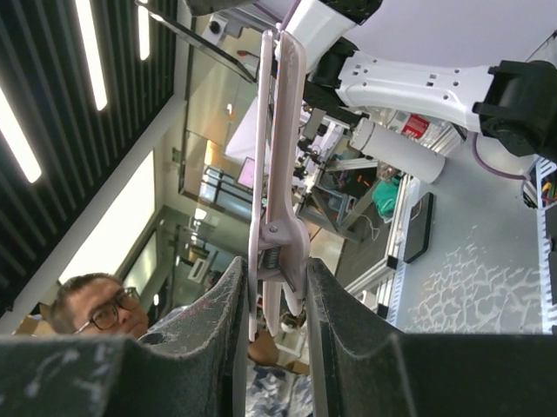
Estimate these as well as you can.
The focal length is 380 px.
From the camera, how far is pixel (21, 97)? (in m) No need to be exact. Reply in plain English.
The distance from the camera to pixel (21, 97) is 3.0m.
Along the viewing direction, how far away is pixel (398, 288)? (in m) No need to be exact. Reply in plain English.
In this image, the depth of pixel (398, 288) is roughly 0.8m.
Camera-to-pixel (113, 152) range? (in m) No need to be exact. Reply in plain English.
As far as I can tell, pixel (113, 152) is 4.5m from the camera.
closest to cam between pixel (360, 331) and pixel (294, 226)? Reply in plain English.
Comparing pixel (360, 331) and pixel (294, 226), the smaller distance from the camera belongs to pixel (360, 331).
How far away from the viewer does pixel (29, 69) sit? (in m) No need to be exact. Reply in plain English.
Pixel (29, 69) has a depth from the camera of 3.0m.
